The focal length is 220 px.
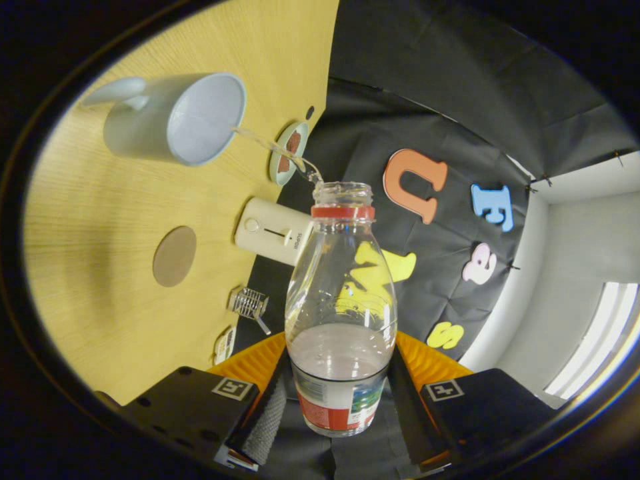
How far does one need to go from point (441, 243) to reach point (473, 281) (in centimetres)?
37.3

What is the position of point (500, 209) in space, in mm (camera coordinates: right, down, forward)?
(1029, -222, 934)

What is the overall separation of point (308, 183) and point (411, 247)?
0.531 metres

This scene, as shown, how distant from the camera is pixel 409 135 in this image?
2.708 ft

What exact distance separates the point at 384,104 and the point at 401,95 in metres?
0.140

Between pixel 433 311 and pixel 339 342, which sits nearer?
pixel 339 342

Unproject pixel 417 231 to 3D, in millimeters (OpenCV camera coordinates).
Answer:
(419, -48, 885)

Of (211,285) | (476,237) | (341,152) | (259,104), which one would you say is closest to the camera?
(259,104)

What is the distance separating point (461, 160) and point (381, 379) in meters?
1.164

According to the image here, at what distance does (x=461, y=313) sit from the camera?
98.3 cm

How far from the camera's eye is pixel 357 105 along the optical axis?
797 millimetres

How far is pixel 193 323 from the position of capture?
0.359m

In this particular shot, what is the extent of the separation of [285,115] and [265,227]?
0.998 ft

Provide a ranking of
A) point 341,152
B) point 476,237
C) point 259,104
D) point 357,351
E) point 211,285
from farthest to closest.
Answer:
point 476,237 > point 341,152 > point 211,285 > point 259,104 > point 357,351

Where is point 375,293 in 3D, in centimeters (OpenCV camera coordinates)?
(2.5, 2.8, 9.5)

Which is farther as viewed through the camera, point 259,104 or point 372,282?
point 259,104

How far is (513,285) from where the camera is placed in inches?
43.00

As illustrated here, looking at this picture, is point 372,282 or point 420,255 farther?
point 420,255

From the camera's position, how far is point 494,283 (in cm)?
99.2

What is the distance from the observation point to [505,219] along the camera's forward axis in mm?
947

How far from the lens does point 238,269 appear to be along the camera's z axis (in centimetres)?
59.1

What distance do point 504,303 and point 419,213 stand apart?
1.130 metres

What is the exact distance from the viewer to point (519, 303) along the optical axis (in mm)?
1151
